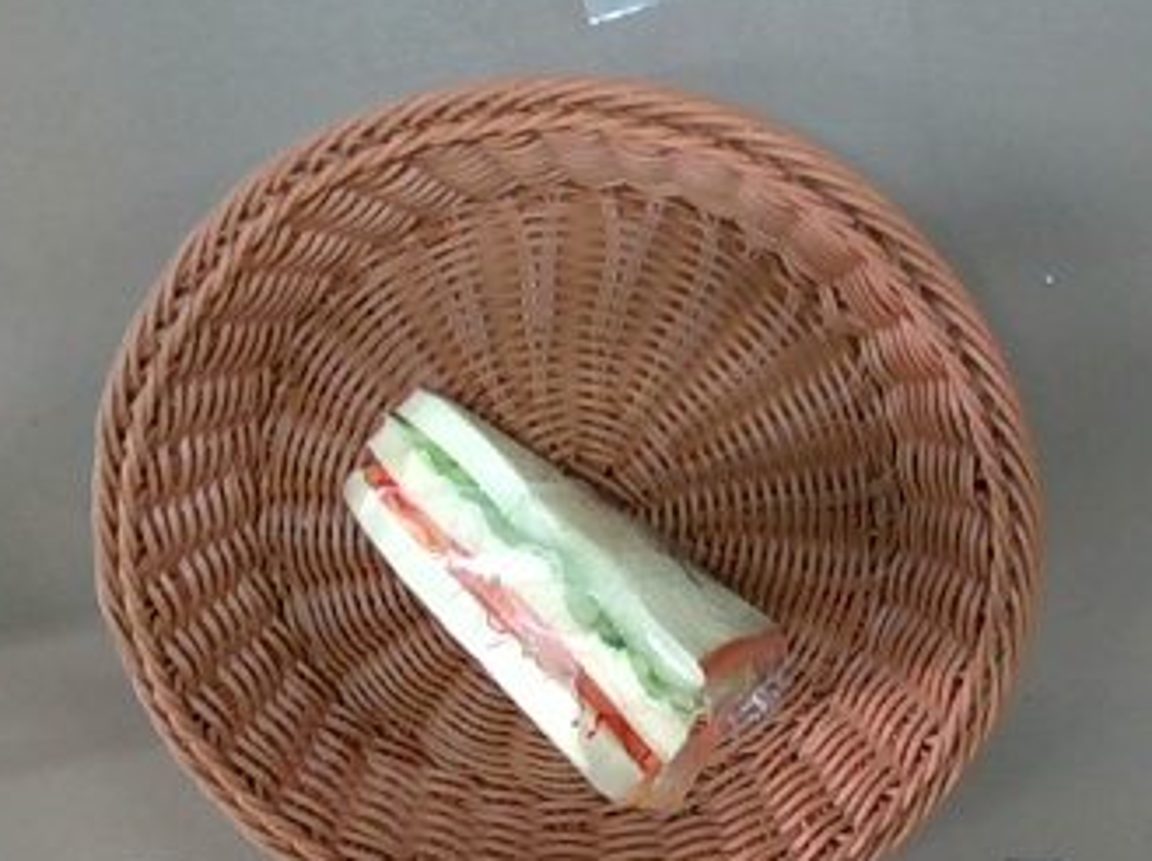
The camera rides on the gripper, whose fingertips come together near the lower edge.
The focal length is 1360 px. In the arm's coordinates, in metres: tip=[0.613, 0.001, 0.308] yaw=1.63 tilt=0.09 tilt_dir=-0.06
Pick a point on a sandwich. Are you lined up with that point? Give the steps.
Sandwich: pixel (565, 600)
Going straight down, the gripper lands at: (661, 315)
Offset right in the image ≈ -0.026 m
Offset up in the image ≈ -0.065 m
Image right, in the arm's axes = (cos(yaw), sin(yaw)) = (cos(1.63), sin(1.63)) = (-0.059, 0.998)
Image up, in the arm's axes = (-sin(yaw), cos(yaw)) = (-0.998, -0.059)
Move = offset right × image right + offset up × image up = -0.026 × (-0.059, 0.998) + (-0.065) × (-0.998, -0.059) = (0.066, -0.022) m
New position = tip + move = (0.613, 0.001) + (0.066, -0.022) = (0.679, -0.021) m
Distance to move = √(0.066² + (-0.022)²) = 0.070 m
Lined up (within 0.02 m)? 0.070 ≥ 0.02, so no
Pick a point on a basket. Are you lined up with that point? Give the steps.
Basket: pixel (232, 586)
Going straight down, the gripper lands at: (661, 315)
Offset right in the image ≈ -0.150 m
Offset up in the image ≈ -0.091 m
Image right, in the arm's axes = (cos(yaw), sin(yaw)) = (cos(1.63), sin(1.63)) = (-0.059, 0.998)
Image up, in the arm's axes = (-sin(yaw), cos(yaw)) = (-0.998, -0.059)
Move = offset right × image right + offset up × image up = -0.150 × (-0.059, 0.998) + (-0.091) × (-0.998, -0.059) = (0.100, -0.144) m
New position = tip + move = (0.613, 0.001) + (0.100, -0.144) = (0.713, -0.143) m
Distance to move = √(0.100² + (-0.144)²) = 0.175 m
Lined up (within 0.02 m)? 0.175 ≥ 0.02, so no
